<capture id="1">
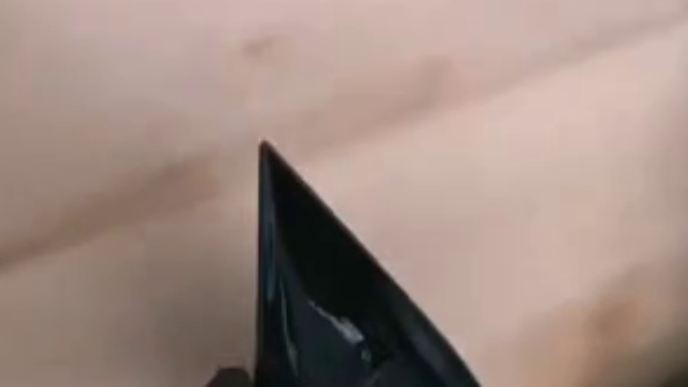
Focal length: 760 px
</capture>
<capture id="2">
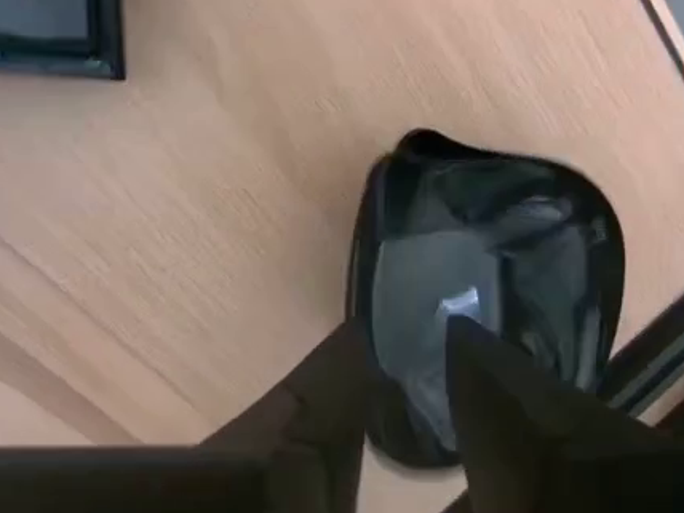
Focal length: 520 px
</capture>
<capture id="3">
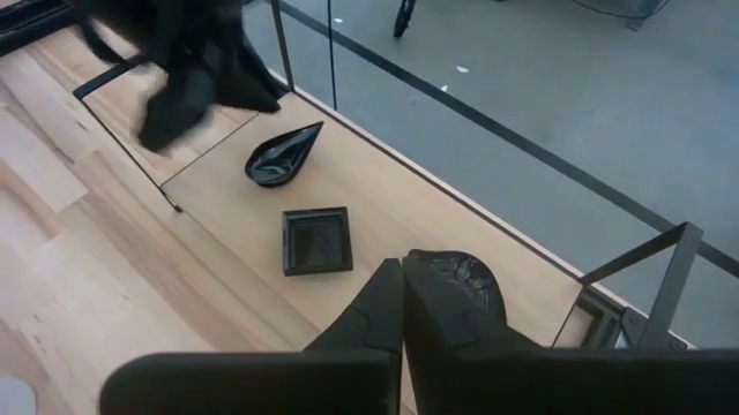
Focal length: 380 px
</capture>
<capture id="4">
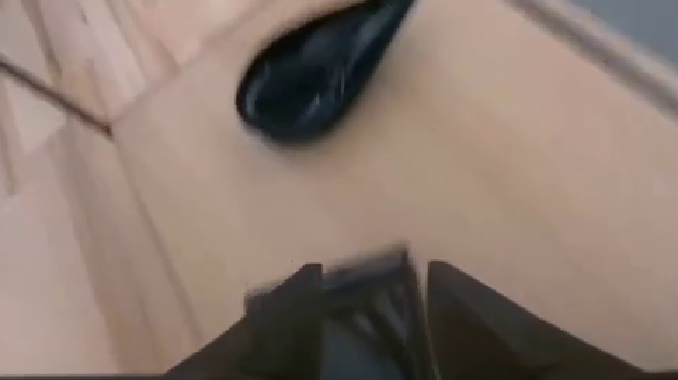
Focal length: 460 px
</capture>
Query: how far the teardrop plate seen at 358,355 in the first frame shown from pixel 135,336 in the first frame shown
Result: 3.3 centimeters
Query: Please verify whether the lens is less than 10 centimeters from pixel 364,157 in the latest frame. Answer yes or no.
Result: no
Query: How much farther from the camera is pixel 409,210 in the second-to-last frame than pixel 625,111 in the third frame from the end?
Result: 22.8 centimeters
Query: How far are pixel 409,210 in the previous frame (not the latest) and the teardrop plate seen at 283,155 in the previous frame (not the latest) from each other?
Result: 14.7 centimeters
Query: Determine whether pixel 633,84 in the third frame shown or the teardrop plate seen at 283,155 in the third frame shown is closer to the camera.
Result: the teardrop plate seen at 283,155 in the third frame shown
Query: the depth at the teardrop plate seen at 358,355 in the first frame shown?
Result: 10.7 centimeters
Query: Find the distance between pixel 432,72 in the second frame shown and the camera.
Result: 15.6 centimeters
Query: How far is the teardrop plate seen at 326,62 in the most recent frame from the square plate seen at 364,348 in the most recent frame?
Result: 12.2 centimeters
